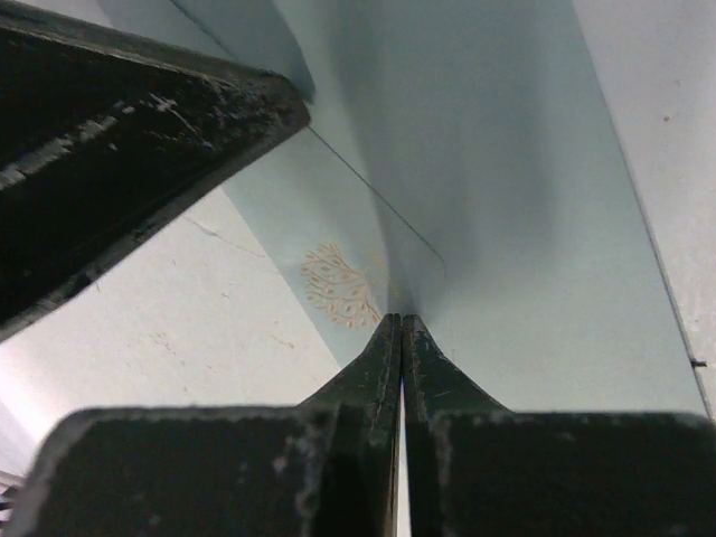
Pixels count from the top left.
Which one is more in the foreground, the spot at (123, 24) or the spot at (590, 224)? The spot at (590, 224)
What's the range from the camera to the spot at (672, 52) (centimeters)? 8.3 cm
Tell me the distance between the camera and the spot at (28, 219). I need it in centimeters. 9.7 cm
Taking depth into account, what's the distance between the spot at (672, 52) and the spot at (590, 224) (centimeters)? 3.8 cm
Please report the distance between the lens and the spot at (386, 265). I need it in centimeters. 14.1 cm
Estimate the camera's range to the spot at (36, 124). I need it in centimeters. 9.5 cm
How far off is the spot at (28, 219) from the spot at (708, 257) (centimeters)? 13.9 cm
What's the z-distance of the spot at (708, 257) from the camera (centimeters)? 9.7 cm
